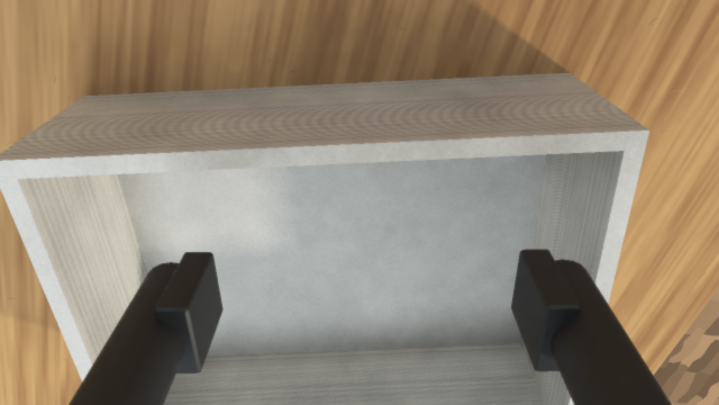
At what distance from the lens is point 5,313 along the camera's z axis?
0.22 m

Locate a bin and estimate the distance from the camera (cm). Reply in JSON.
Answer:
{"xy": [331, 237], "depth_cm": 19.8}

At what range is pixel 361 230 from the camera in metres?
0.20

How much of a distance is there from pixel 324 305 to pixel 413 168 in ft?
0.23

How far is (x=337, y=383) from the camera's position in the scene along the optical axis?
21.0 centimetres

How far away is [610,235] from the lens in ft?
0.46

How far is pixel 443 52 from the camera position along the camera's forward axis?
0.17m

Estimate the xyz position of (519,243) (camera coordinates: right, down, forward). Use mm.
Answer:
(61, 16, 201)

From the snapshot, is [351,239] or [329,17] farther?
[351,239]

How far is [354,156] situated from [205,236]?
0.302 feet

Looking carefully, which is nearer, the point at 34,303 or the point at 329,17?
the point at 329,17

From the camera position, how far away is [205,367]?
0.22m

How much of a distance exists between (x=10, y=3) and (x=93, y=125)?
5.1cm

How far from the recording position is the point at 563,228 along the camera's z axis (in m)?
0.17

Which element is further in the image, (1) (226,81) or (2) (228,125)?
(1) (226,81)

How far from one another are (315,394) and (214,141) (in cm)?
11.9

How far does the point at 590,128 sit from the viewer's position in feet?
0.42

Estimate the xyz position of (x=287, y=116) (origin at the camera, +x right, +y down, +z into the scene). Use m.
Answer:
(-0.020, -0.024, 0.147)
